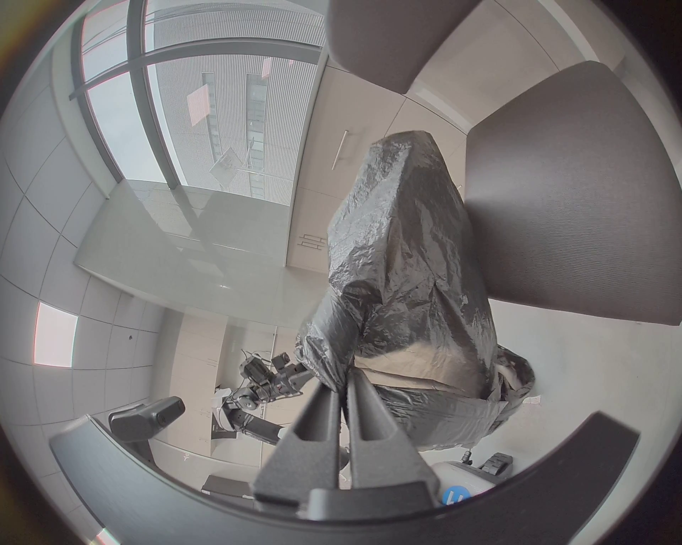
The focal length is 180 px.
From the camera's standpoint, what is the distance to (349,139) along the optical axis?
490mm

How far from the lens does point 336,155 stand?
53.5 cm

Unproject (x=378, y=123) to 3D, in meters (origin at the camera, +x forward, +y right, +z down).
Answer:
(0.432, 0.109, -0.426)

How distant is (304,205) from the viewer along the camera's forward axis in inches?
30.99

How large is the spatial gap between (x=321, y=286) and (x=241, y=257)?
0.643 meters

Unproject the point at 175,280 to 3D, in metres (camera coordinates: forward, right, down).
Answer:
(1.014, -1.151, 0.055)

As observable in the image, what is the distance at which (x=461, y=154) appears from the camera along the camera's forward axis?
1.531ft

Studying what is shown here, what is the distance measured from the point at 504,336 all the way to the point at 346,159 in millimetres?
822

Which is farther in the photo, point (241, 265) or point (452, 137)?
point (241, 265)

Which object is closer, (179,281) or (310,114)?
(310,114)

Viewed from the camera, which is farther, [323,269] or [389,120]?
[323,269]

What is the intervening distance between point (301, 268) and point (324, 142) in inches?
39.68

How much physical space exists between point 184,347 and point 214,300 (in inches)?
66.87

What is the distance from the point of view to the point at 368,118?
42.0 centimetres

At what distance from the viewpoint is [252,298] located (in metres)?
1.194

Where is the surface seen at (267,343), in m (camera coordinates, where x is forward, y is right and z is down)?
(2.555, -1.094, 1.076)

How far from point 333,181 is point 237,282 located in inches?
38.46

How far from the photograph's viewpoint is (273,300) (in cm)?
124.3

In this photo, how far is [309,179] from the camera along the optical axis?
649 mm

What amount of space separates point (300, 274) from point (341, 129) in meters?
1.068

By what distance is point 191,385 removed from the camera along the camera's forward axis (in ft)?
5.785
